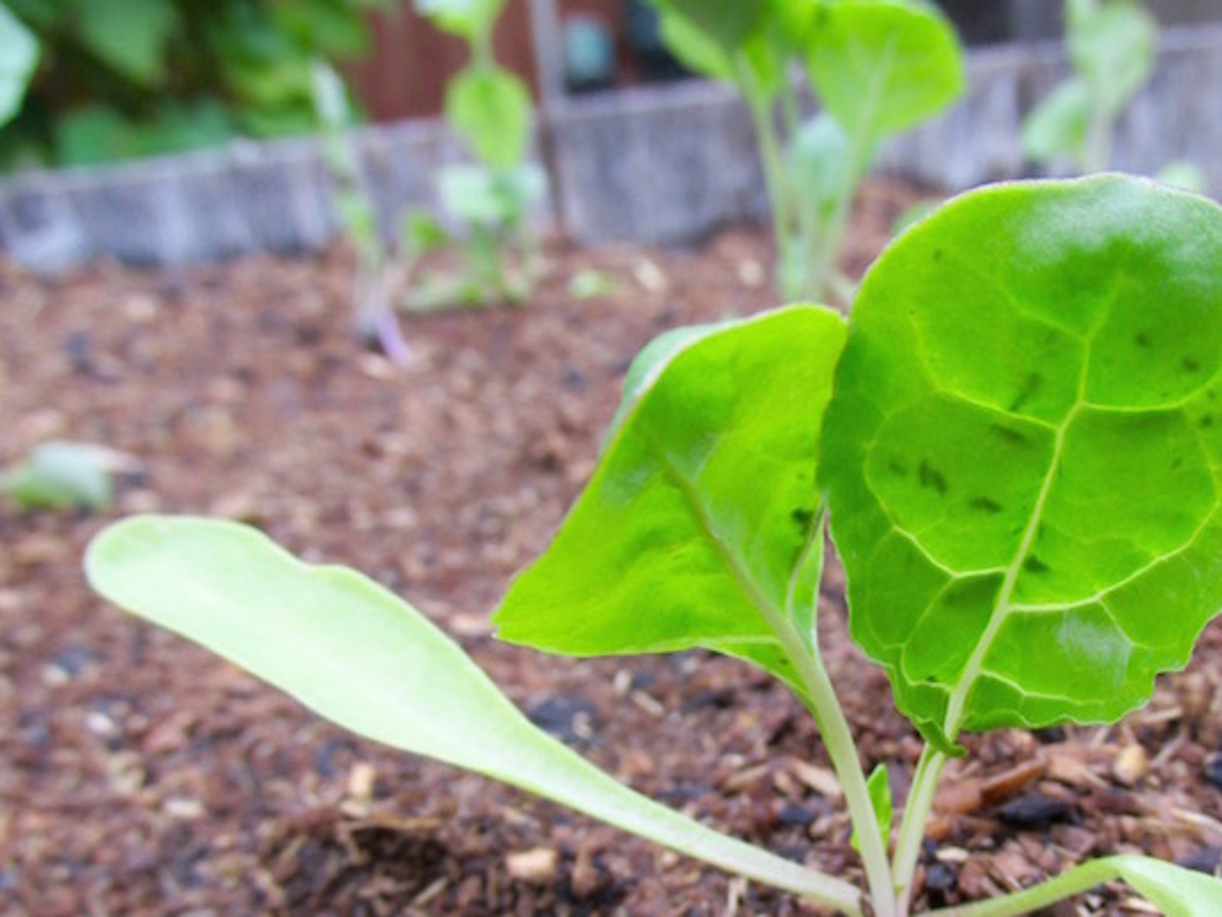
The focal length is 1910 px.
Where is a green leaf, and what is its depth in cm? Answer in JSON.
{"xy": [381, 674], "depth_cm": 9.5}
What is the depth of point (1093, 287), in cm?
7.4
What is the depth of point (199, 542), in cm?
9.6
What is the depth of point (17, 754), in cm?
13.0
